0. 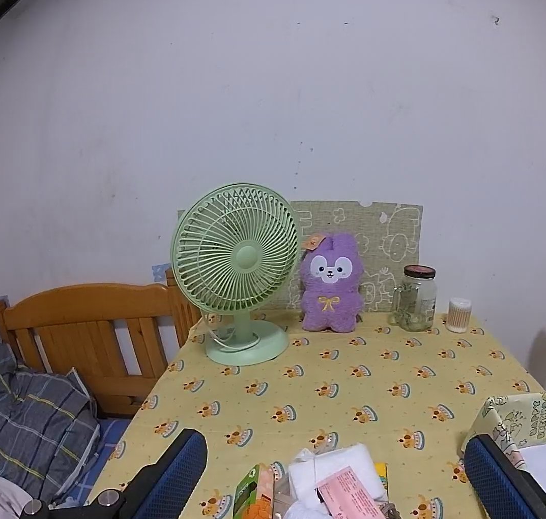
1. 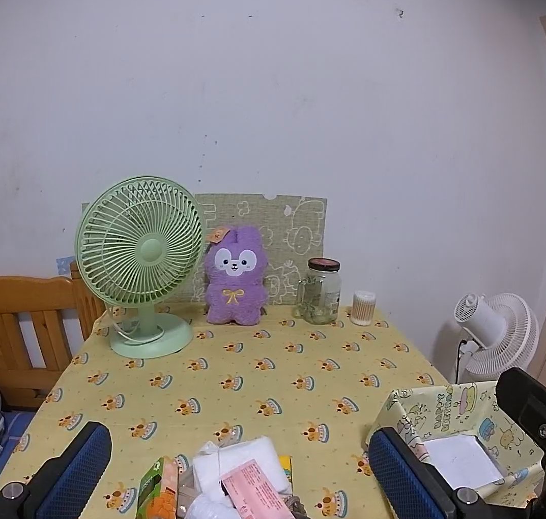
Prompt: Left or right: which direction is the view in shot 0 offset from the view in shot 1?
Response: left

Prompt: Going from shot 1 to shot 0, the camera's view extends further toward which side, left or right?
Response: left

